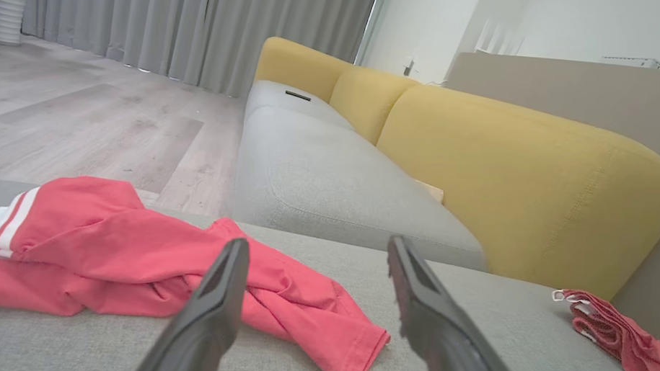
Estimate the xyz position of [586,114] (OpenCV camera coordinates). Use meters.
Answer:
(0.798, -0.221, 1.130)

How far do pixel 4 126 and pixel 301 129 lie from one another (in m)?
1.154

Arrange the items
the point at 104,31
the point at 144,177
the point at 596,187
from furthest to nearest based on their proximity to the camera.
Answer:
the point at 104,31 → the point at 144,177 → the point at 596,187

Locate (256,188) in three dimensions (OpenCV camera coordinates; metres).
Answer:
(-0.163, 0.007, 0.778)

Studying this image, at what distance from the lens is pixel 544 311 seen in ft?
1.700

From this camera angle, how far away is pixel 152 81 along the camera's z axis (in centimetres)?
295.7

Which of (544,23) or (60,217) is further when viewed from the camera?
(544,23)

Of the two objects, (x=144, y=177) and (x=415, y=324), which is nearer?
(x=415, y=324)

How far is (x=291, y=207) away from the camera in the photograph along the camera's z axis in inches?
27.08

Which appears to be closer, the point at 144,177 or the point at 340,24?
the point at 144,177

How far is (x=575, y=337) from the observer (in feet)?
1.538

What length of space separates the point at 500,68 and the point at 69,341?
1760 mm

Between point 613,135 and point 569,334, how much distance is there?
1.806 feet

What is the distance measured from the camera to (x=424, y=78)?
86.62 inches

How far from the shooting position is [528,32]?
6.132ft

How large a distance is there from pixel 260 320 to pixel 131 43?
12.257 ft

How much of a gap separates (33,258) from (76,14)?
3.816 m

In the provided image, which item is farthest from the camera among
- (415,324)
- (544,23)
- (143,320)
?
(544,23)

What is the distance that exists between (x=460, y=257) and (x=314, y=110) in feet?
4.031

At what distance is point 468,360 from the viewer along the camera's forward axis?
0.062 metres

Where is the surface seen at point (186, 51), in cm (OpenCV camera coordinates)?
(-135.9, -126.6, 338.4)

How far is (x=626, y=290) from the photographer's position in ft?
2.821

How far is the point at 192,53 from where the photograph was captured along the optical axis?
339.7 cm
